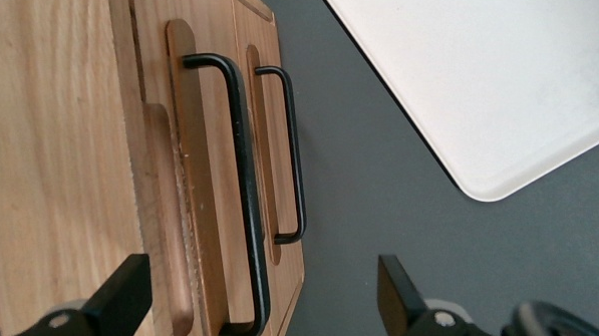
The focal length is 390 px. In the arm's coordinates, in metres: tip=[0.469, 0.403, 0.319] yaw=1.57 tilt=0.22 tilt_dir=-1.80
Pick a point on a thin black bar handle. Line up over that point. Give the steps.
Thin black bar handle: pixel (235, 334)
Going straight down, the gripper lands at: (334, 150)
Gap right in the picture ≈ -0.033 m
Gap up in the picture ≈ -0.069 m
Picture right, in the arm's axes = (cos(yaw), sin(yaw)) = (cos(1.57), sin(1.57)) = (0.001, 1.000)
Picture up, in the arm's axes = (-sin(yaw), cos(yaw)) = (-1.000, 0.001)
Move = gap right * picture right + gap up * picture up = -0.033 * (0.001, 1.000) + (-0.069) * (-1.000, 0.001) = (0.069, -0.033) m
Target = tip + move = (0.469, 0.403) + (0.069, -0.033) = (0.538, 0.370) m
Length of the move = sqrt(0.069^2 + (-0.033)^2) = 0.076 m
Lined up already (within 0.02 m)? 0.076 >= 0.02, so no
